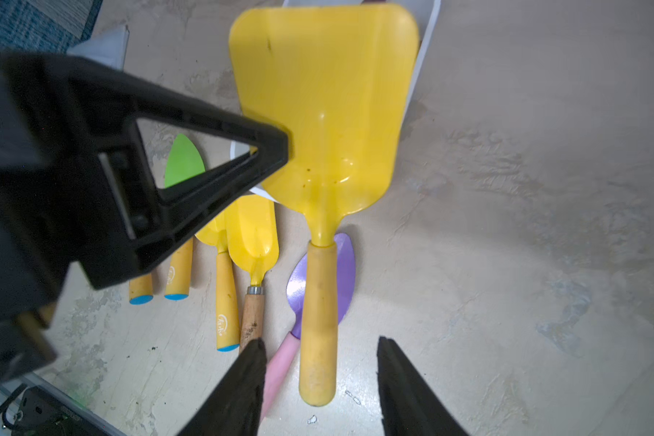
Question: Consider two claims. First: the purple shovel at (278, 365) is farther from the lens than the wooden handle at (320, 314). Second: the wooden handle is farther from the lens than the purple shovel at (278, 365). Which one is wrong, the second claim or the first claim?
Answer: The second claim.

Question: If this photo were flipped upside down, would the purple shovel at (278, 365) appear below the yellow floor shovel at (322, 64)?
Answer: No.

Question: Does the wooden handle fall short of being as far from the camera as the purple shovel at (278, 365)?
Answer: Yes.

